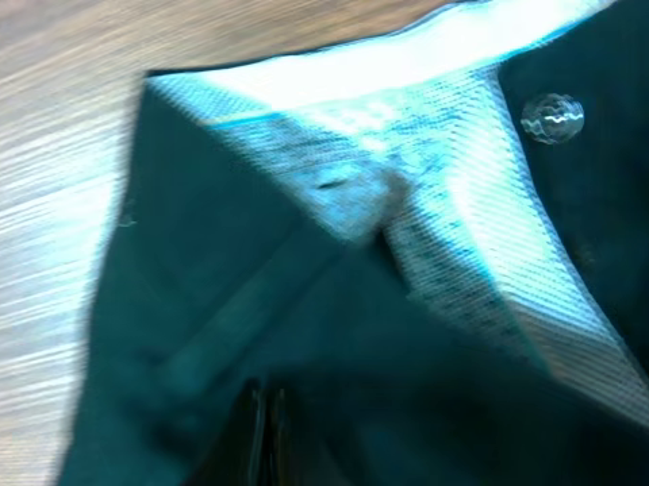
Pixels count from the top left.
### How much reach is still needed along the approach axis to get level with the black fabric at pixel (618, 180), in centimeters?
5.9 cm

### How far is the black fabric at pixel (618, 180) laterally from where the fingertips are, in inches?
right 4.3 in

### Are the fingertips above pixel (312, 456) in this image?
yes

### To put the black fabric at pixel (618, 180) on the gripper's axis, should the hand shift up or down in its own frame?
up

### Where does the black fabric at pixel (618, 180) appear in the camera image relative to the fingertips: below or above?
above

